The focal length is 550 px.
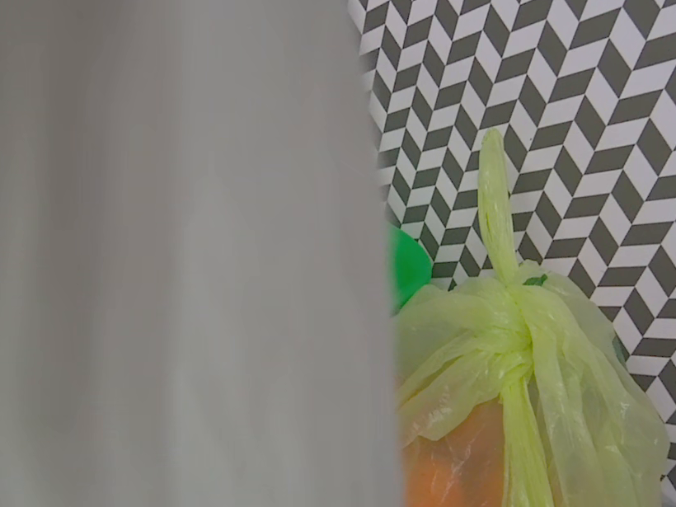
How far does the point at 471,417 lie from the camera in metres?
0.389

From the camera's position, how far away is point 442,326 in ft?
1.340

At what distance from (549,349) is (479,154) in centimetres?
19.8

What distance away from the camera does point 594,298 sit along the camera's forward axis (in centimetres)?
49.7

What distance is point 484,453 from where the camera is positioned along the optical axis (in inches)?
15.21

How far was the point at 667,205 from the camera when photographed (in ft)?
1.465

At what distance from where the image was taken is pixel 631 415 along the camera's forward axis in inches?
15.66

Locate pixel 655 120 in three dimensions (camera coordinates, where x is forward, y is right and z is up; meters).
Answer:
(0.438, 0.216, 0.084)

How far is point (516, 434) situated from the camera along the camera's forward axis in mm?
363

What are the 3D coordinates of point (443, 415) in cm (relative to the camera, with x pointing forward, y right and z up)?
(39.0, 6.9, -10.6)

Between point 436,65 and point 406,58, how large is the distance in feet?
0.104

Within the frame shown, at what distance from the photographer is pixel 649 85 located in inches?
17.14

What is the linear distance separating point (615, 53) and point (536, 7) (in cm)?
6.7

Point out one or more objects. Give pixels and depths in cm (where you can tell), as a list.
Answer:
- knot (521, 330): 38.2 cm
- orange (436, 502)
- yellow-green plastic bag (530, 467): 35.7 cm

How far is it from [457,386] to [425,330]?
0.149 ft
